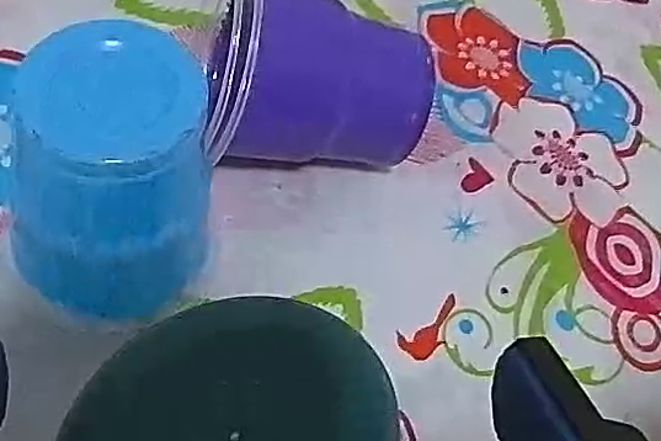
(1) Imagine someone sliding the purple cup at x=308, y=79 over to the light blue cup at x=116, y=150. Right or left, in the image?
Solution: left
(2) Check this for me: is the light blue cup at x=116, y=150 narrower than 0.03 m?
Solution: No.
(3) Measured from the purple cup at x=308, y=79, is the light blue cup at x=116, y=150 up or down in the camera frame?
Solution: down
